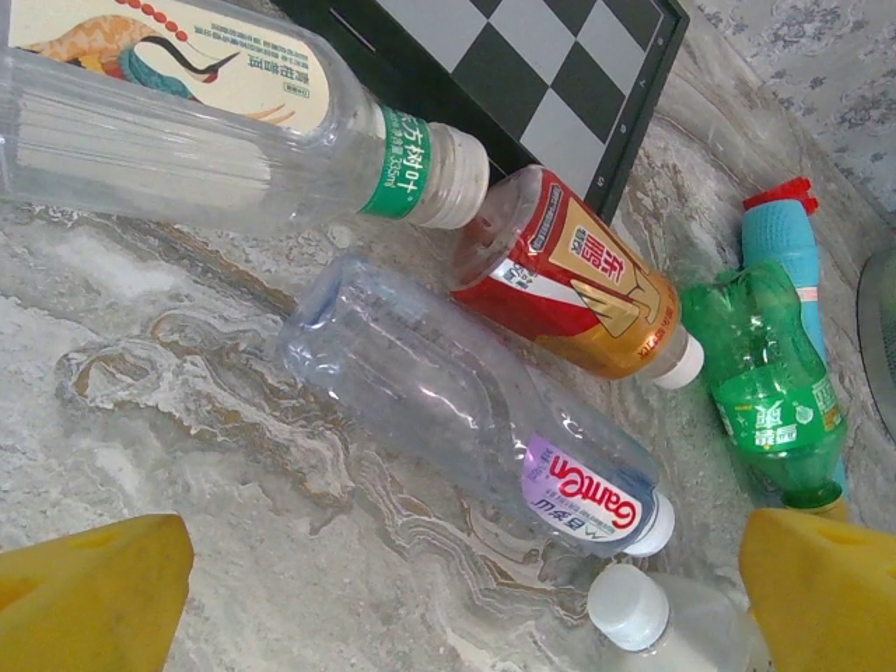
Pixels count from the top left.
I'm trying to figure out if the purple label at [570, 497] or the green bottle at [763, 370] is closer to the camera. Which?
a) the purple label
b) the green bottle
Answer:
a)
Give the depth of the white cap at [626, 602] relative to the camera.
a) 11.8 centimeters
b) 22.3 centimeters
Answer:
b)
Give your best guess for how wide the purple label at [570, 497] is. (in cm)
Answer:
2.6 centimeters
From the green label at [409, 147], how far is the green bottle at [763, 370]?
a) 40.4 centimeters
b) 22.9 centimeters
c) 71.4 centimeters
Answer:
b)
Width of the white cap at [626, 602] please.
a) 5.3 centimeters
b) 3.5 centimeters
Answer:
b)
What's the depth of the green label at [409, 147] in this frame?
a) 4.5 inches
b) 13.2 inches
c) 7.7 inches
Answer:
c)
